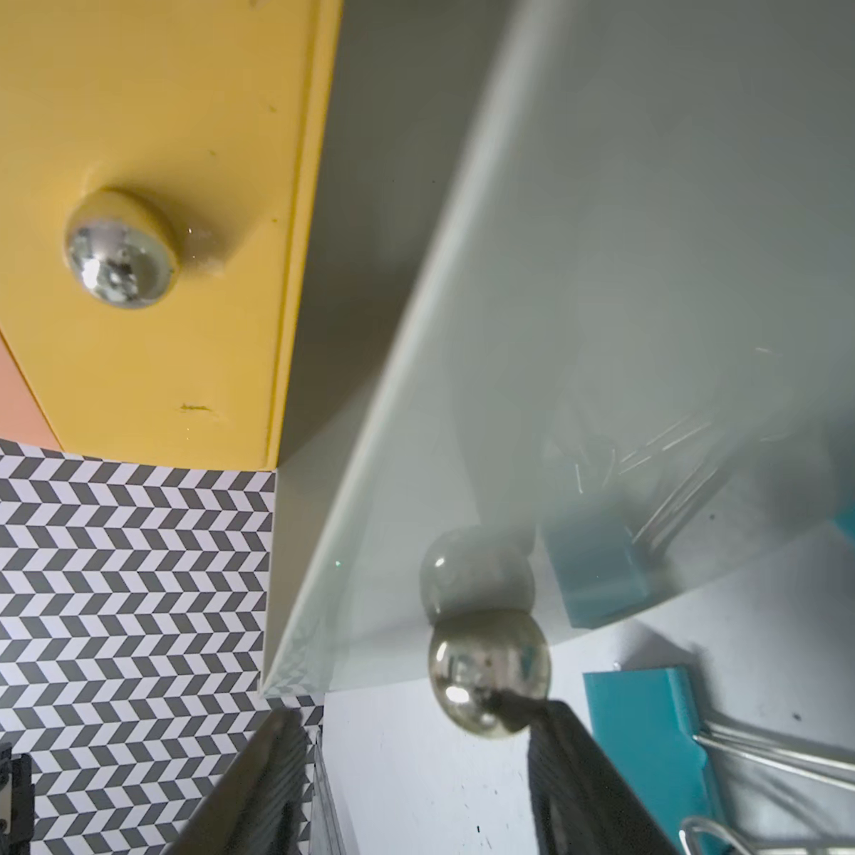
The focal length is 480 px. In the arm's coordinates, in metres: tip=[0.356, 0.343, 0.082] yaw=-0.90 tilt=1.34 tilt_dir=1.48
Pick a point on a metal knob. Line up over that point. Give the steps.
Metal knob: pixel (119, 239)
Where the gripper would land: (630, 703)
Gap right in the image: about 0.015 m (as if seen from straight overhead; perspective puts the point's pixel left of the landing spot)
Gap up in the image: about 0.079 m
Image right, in the arm's axes = (cos(yaw), sin(yaw)) = (cos(-0.90), sin(-0.90)) = (0.622, -0.783)
Image up, in the arm's axes = (-sin(yaw), cos(yaw)) = (0.783, 0.622)
Move = gap right * image right + gap up * image up = 0.015 * (0.622, -0.783) + 0.079 * (0.783, 0.622) = (0.071, 0.037) m
Goal = tip + move = (0.356, 0.343) + (0.071, 0.037) = (0.427, 0.380) m
Distance to move = sqrt(0.071^2 + 0.037^2) = 0.080 m
Already lined up (within 0.02 m)? 0.080 >= 0.02, so no
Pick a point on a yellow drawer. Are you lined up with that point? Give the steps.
Yellow drawer: pixel (48, 102)
Where the gripper would land: (630, 703)
Gap right in the image: about 0.028 m (as if seen from straight overhead; perspective puts the point's pixel left of the landing spot)
Gap up in the image: about 0.090 m
Image right, in the arm's axes = (cos(yaw), sin(yaw)) = (cos(-0.90), sin(-0.90)) = (0.622, -0.783)
Image up, in the arm's axes = (-sin(yaw), cos(yaw)) = (0.783, 0.622)
Move = gap right * image right + gap up * image up = 0.028 * (0.622, -0.783) + 0.090 * (0.783, 0.622) = (0.088, 0.034) m
Goal = tip + move = (0.356, 0.343) + (0.088, 0.034) = (0.444, 0.377) m
Distance to move = sqrt(0.088^2 + 0.034^2) = 0.094 m
Lined up (within 0.02 m)? 0.094 >= 0.02, so no
